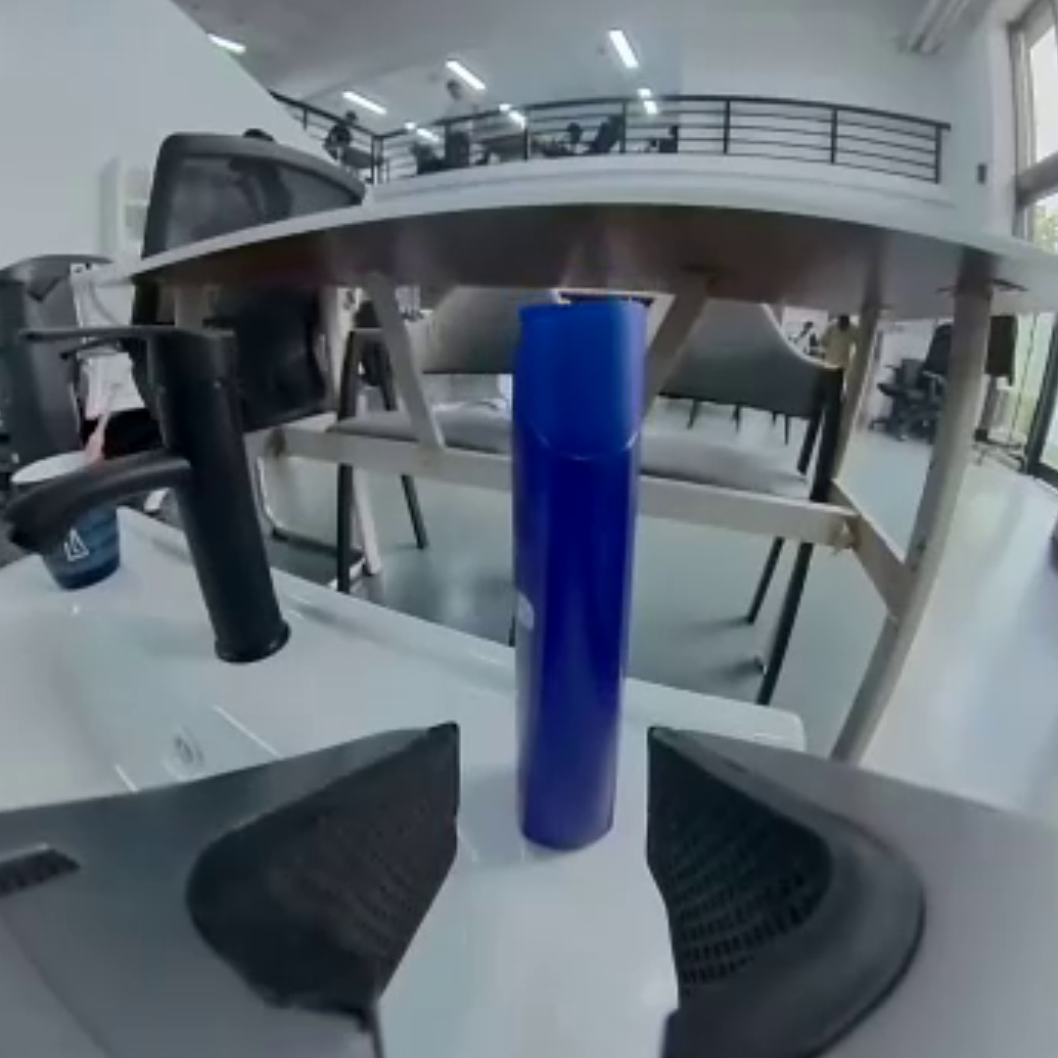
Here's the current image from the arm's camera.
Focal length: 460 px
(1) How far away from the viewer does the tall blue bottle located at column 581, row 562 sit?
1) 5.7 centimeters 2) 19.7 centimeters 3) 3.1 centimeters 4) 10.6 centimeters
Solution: 4
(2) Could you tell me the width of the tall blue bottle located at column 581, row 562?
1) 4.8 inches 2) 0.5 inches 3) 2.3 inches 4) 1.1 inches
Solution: 4
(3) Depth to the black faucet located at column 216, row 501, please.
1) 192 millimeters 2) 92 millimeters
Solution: 1
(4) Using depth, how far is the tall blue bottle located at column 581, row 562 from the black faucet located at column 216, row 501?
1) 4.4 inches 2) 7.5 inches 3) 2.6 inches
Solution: 2
